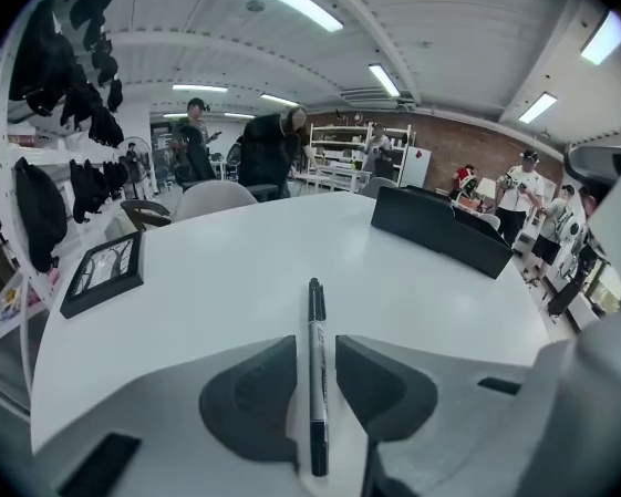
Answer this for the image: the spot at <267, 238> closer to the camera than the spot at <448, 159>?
yes
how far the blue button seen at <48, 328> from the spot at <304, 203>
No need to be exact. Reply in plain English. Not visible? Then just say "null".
null
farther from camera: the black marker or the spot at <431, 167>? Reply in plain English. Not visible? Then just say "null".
Of the black marker and the spot at <431, 167>, the one sitting further away is the spot at <431, 167>.
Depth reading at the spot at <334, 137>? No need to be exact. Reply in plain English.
The image puts the spot at <334, 137> at a depth of 4.1 m.
